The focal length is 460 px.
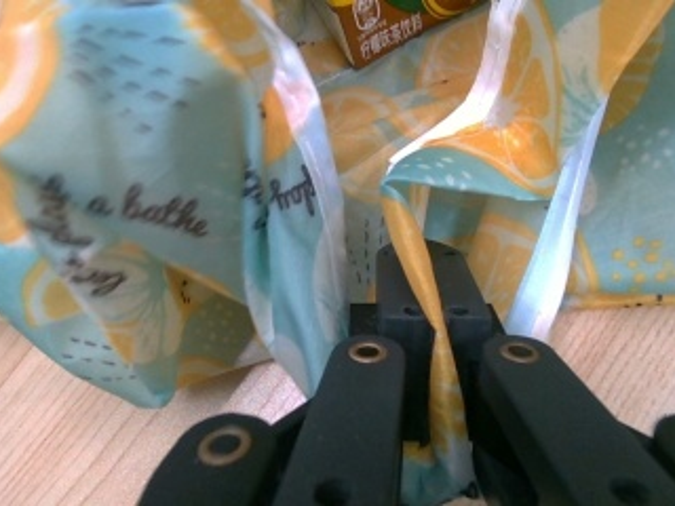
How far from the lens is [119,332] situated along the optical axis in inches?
3.27

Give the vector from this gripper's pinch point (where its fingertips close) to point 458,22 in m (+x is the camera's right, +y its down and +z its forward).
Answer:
(0.021, -0.079, 0.027)

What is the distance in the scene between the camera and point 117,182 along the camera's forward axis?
0.080 metres

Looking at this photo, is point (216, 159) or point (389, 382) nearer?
point (389, 382)

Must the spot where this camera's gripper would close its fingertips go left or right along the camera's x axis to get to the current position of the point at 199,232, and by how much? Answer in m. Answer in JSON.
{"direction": "left", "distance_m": 0.044}

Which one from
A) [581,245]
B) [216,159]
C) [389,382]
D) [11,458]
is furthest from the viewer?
[11,458]

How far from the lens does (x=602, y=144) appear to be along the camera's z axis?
0.377 ft

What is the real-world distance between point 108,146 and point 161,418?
0.083m

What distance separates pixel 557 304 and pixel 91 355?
9.6 cm

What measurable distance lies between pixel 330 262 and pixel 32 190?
0.047m

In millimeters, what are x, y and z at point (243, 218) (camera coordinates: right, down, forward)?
(-17, -6, 86)

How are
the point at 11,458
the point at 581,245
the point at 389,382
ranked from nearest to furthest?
1. the point at 389,382
2. the point at 581,245
3. the point at 11,458

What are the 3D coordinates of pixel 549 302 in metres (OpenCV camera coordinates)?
(0.049, 0.011, 0.103)

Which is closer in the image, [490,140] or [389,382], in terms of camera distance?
[389,382]

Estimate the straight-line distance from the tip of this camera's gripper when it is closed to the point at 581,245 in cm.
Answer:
4.6

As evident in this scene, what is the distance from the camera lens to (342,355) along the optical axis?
7.1cm

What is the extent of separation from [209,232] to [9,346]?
0.099m

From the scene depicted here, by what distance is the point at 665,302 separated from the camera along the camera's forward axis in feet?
0.337

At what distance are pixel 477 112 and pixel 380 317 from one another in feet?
0.178

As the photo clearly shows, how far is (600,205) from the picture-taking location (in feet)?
0.376

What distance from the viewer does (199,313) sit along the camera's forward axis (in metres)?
0.093

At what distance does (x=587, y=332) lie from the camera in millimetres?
106

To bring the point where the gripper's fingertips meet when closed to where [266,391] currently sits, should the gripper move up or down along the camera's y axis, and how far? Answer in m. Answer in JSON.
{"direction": "down", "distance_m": 0.028}

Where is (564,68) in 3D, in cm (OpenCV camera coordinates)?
(5.2, -4.3, 10.2)

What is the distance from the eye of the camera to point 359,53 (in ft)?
0.453

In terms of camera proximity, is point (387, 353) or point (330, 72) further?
point (330, 72)

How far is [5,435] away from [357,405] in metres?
0.131
